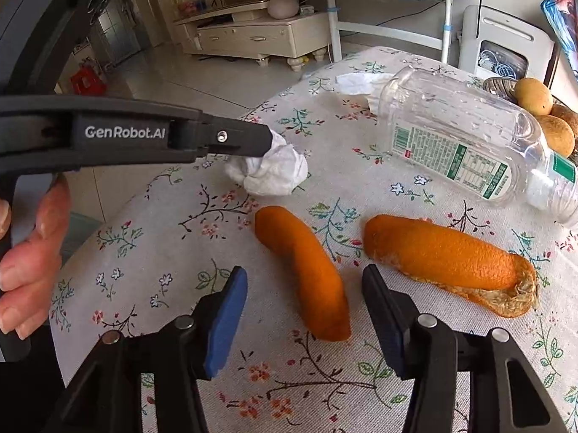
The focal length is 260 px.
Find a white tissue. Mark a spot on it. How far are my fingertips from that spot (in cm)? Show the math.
Where the fingertips would meet: pixel (305, 280), depth ≈ 12.9 cm
White tissue: pixel (274, 174), depth ≈ 14.0 cm
Ahead = object depth - fingertip depth = 14.0 - 12.9 = 1.1 cm
Right of the fingertips ≈ -1.7 cm
Down from the fingertips ≈ -5.5 cm
Total distance = sqrt(ahead^2 + right^2 + down^2) = sqrt(1.1^2 + (-1.7)^2 + (-5.5)^2) = 5.9 cm
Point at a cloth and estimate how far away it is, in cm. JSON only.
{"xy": [291, 396], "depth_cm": 9.1}
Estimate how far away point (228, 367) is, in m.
0.101
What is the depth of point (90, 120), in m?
0.045
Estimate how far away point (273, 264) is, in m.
0.133
